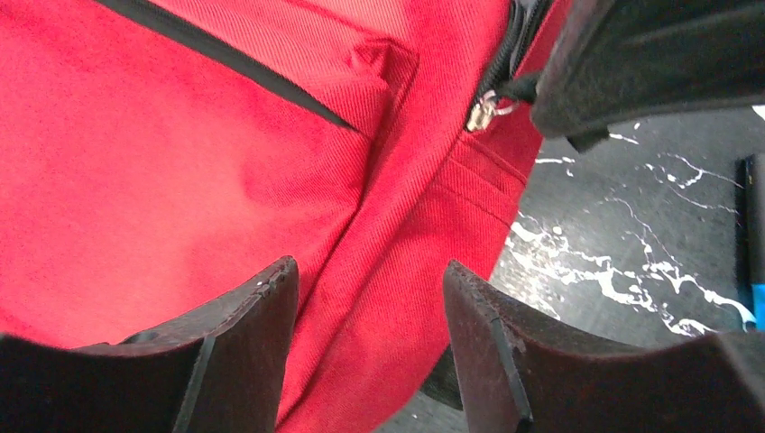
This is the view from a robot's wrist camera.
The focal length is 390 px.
How much left-right adjustment before the fingers are lined up with the zipper at (501, 62)? I need it in mm.

47 millimeters right

Which side of the fingers is the red fabric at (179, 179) on, and how far over? I need it in mm.

92 millimeters left

I need the approach-axis distance from the fingertips to the zipper at (501, 62). I need it in mm.

50 millimeters

Along the viewing direction, how far away is the red fabric? I need it in mm.

187 millimeters

